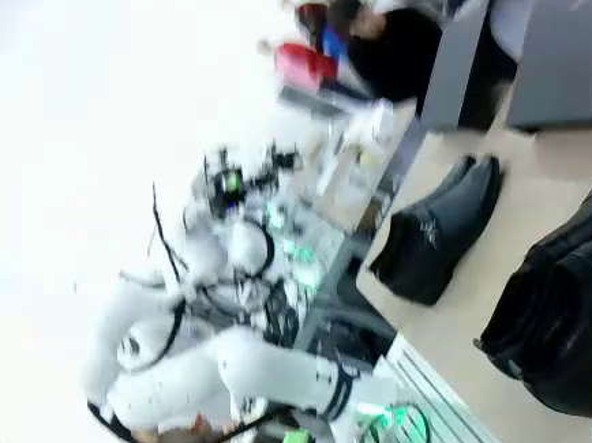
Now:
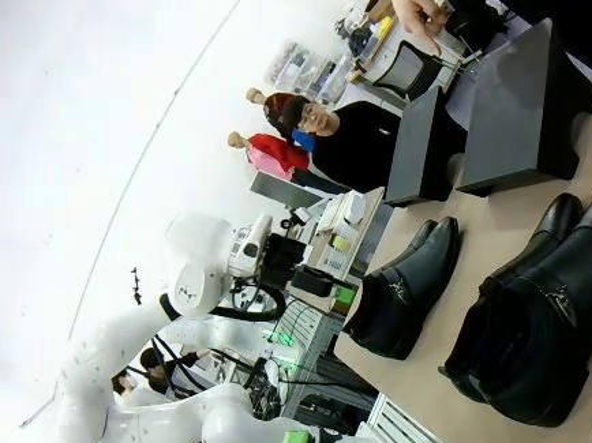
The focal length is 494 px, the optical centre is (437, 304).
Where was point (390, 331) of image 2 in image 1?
[418, 276]
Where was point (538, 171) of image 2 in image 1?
out of view
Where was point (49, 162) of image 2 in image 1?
[70, 76]
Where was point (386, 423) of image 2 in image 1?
[407, 362]
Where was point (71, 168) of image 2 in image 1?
[93, 80]
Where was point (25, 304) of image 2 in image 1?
[43, 218]
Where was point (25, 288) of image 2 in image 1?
[44, 202]
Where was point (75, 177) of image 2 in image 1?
[97, 89]
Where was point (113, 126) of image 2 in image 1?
[137, 37]
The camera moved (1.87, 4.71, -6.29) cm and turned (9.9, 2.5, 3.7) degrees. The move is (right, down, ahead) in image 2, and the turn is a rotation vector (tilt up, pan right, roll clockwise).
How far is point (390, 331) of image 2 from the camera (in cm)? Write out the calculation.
In image 1: (418, 276)
Lens distortion: small
Without the rotation = (418, 276) rotated by (-9.9, -2.5, -3.7) degrees = (397, 364)
Disparity in y = 364 - 331 = 33 px
Pixels from centre = 364 - 304 = 60 px
Depth = (focal length * move down - pixels from centre * move ahead) / disparity = (494 * 4.71 - 60 * (-6.29)) / 33 = (2326.74 - (-377.4)) / 33 = 2704.14 / 33 = 81.9 cm
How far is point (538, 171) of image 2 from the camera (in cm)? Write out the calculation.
In image 1: out of view, so can't triangulate
Depth ~ 62.2 cm
